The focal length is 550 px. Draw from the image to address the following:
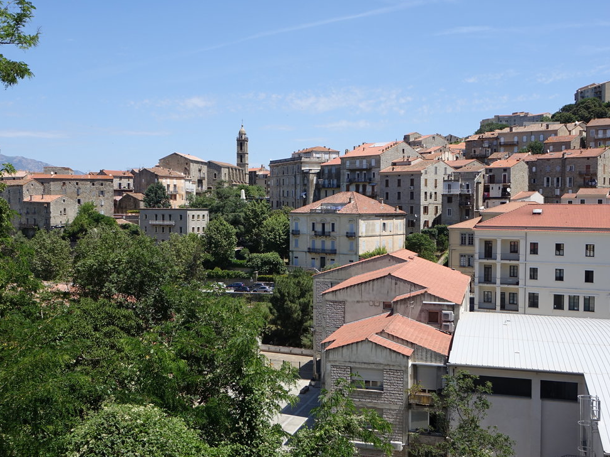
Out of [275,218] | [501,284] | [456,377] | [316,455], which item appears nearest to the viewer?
[316,455]

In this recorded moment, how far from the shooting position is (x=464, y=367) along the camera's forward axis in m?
20.4

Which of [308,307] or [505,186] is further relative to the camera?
[505,186]

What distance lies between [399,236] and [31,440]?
179ft

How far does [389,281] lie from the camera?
27.0 meters

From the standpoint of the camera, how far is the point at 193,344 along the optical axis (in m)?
14.9

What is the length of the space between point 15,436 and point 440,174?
6610 centimetres

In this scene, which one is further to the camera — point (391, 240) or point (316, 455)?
point (391, 240)

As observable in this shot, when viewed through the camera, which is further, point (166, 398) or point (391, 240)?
point (391, 240)

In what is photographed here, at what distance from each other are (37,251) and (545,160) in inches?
2499

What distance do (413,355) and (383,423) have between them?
807cm

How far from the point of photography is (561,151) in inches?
3112

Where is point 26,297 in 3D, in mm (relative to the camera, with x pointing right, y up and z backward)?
(-7841, -1952, -15269)

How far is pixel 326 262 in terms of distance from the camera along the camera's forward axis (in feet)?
191

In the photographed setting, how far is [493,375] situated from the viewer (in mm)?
20293

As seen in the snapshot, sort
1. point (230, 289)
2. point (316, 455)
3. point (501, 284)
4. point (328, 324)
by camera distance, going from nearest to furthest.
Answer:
point (316, 455), point (328, 324), point (501, 284), point (230, 289)

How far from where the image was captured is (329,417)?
1328 cm

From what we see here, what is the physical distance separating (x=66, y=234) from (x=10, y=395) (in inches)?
2917

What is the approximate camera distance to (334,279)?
3350 centimetres

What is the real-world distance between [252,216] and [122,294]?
159ft

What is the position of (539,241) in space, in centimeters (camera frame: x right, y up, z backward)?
(1535, -84, -3631)

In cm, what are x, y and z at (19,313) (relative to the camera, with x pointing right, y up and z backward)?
(-761, -227, -1449)

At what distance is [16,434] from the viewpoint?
9718mm
